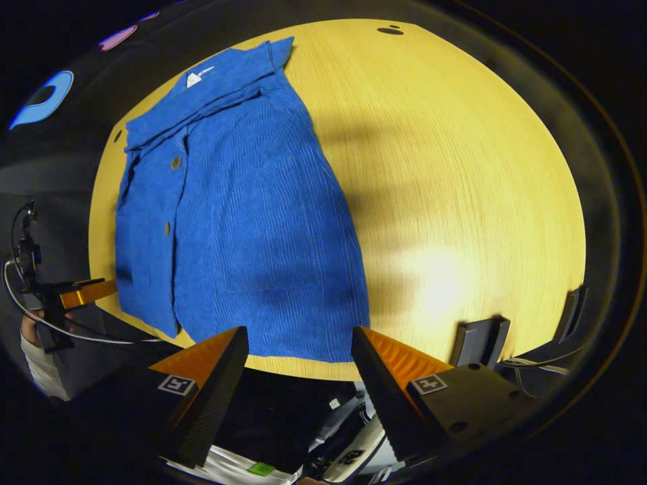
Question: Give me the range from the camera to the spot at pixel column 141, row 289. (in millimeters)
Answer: ~254mm

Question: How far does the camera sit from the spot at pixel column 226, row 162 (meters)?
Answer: ~0.225m

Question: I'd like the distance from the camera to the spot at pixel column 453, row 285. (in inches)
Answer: ~6.9in

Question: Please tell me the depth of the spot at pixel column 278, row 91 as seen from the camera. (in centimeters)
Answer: ~20.6cm

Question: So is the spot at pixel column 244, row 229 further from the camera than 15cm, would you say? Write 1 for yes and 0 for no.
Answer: 1

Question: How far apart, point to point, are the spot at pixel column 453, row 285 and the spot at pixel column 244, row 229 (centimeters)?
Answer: ~22.0cm

